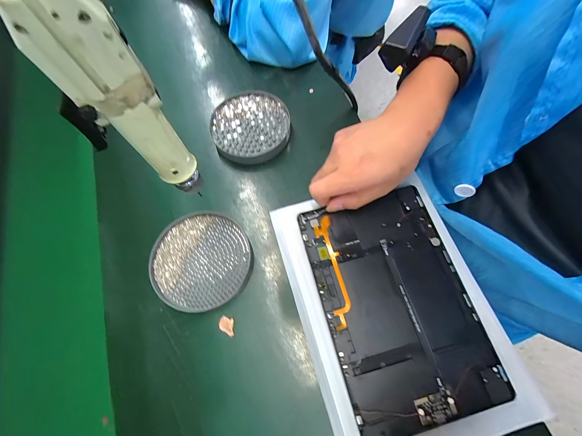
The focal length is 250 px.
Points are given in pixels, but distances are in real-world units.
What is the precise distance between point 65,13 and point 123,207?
311mm

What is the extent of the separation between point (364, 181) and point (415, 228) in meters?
0.096

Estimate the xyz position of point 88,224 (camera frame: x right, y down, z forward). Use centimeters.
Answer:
(-30.6, 1.0, 37.5)

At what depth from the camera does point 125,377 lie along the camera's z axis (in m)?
0.260

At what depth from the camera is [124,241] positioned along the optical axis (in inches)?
15.28

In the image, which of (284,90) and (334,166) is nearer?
(334,166)

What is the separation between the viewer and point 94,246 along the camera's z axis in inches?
15.06

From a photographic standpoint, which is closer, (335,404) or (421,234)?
(335,404)

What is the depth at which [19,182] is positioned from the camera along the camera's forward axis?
0.349 metres

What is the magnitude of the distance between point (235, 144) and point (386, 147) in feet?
0.672

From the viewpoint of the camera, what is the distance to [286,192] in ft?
1.094

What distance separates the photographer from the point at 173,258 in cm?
29.4

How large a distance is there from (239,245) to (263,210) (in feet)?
0.185

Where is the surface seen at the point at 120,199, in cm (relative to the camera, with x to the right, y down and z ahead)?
(-25.1, -2.7, 36.4)

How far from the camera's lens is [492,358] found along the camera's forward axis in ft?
0.824

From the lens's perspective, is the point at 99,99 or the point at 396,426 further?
the point at 396,426

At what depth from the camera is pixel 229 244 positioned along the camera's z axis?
30.2 cm

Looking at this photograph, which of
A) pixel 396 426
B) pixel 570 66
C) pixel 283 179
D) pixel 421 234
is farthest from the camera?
pixel 283 179

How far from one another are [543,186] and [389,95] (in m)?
1.207

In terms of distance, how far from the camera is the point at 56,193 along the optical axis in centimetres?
35.3

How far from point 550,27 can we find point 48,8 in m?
0.294

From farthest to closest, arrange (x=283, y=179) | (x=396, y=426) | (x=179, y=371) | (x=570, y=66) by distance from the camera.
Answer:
(x=283, y=179), (x=179, y=371), (x=396, y=426), (x=570, y=66)

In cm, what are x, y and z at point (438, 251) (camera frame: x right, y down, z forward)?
(17.2, 3.9, 28.8)
